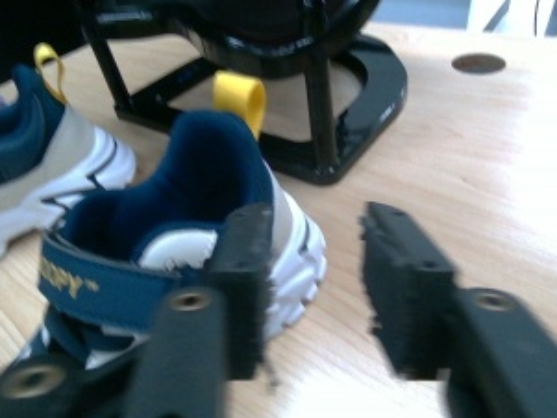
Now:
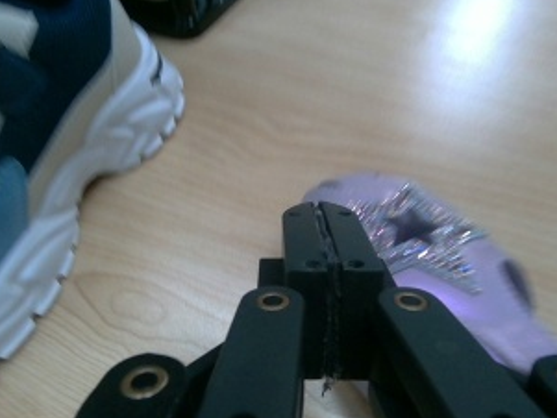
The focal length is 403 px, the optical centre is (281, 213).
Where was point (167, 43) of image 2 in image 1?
[305, 189]
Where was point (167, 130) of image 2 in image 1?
[309, 295]
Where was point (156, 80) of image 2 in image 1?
[304, 249]
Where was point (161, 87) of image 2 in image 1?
[308, 255]
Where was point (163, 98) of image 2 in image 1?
[309, 265]
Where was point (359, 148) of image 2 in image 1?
hidden
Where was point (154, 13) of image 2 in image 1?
[295, 159]
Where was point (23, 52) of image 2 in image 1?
[205, 267]
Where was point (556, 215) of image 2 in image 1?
out of view
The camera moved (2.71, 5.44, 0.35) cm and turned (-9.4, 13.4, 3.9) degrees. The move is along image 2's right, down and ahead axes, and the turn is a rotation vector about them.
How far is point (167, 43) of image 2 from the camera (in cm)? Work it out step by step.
In image 1: (305, 189)
Lens distortion: small
Without the rotation = (305, 189) rotated by (9.4, -13.4, -3.9) degrees = (205, 122)
Disparity in y = 122 − 43 = 79 px
Pixels from centre = 122 − 213 = -91 px
Depth = (focal length × move down − pixels from centre × move ahead) ÷ disparity = (403 × 5.44 − (-91) × 0.35) ÷ 79 = (2192.32 − (-31.85)) ÷ 79 = 2224.17 ÷ 79 = 28.2 cm
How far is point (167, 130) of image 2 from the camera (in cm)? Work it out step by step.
In image 1: (309, 295)
Lens distortion: small
Without the rotation = (309, 295) rotated by (9.4, -13.4, -3.9) degrees = (218, 229)
Disparity in y = 229 − 130 = 99 px
Pixels from centre = 229 − 213 = 16 px
Depth = (focal length × move down − pixels from centre × move ahead) ÷ disparity = (403 × 5.44 − 16 × 0.35) ÷ 99 = (2192.32 − 5.6) ÷ 99 = 2186.72 ÷ 99 = 22.1 cm
